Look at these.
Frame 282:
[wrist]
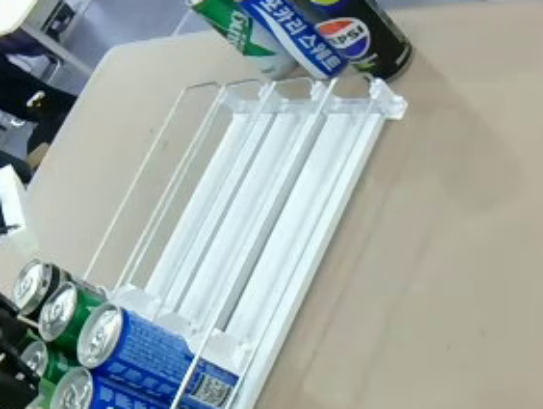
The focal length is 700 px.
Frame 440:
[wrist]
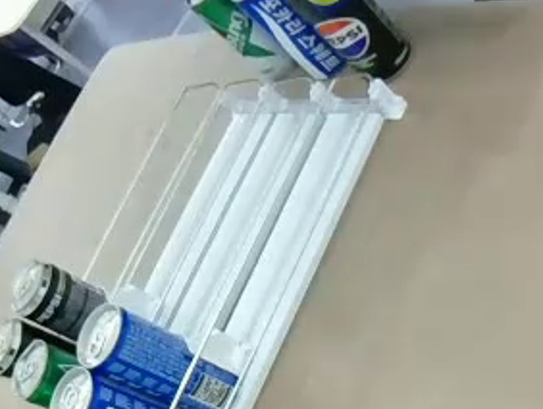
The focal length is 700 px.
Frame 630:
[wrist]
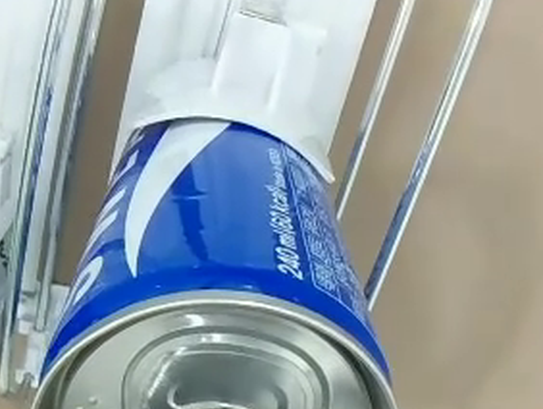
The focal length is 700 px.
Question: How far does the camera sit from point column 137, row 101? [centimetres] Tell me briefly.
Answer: It's 20.6 cm away.

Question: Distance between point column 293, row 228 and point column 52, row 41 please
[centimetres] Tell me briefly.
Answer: Close to 12.5 cm.

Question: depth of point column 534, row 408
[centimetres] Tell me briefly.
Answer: Its depth is about 27.2 cm.

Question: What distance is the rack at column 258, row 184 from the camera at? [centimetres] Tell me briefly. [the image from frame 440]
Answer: Maybe 69.6 cm.

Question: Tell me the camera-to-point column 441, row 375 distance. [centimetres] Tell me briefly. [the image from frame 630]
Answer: Looks like 26.2 cm.

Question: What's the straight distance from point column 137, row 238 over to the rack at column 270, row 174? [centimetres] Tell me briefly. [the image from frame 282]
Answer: Roughly 20.9 cm in a straight line.

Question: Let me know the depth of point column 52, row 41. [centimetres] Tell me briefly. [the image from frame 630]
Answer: Point column 52, row 41 sits about 19.7 cm away.

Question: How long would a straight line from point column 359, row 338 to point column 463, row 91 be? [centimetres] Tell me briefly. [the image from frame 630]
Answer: Approximately 14.9 cm.

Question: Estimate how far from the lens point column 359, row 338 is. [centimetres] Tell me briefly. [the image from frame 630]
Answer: That's 8.9 cm.

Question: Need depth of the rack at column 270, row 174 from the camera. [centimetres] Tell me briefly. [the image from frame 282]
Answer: 69.1 cm from the camera.

